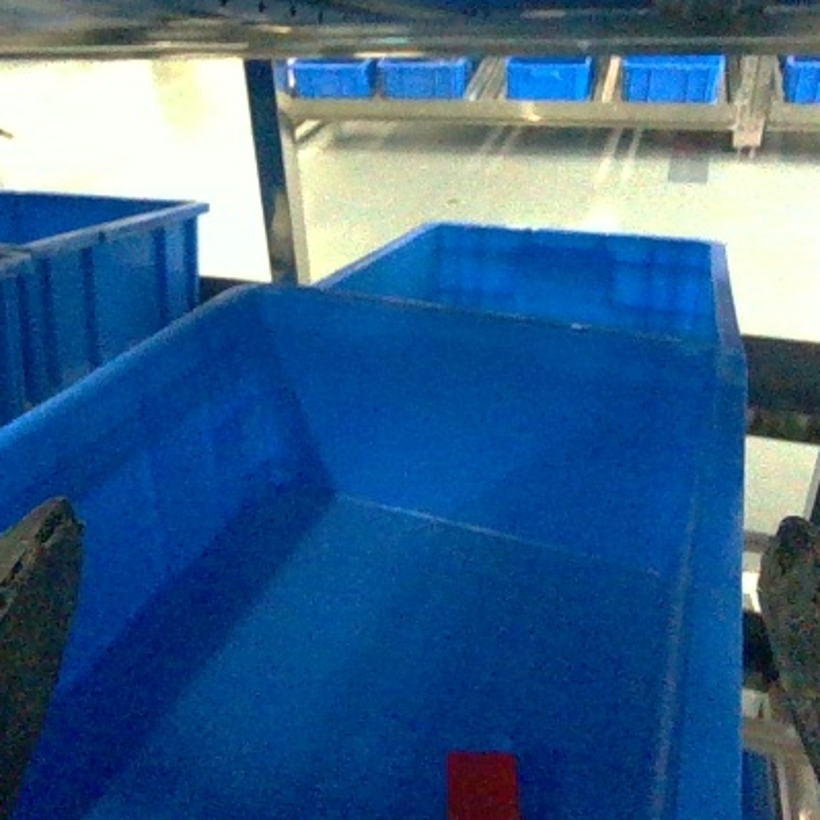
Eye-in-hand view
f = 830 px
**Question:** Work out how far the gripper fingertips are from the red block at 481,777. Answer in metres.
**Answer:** That's about 0.319 metres.

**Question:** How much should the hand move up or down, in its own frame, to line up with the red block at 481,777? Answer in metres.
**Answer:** It's 0.280 metres down.

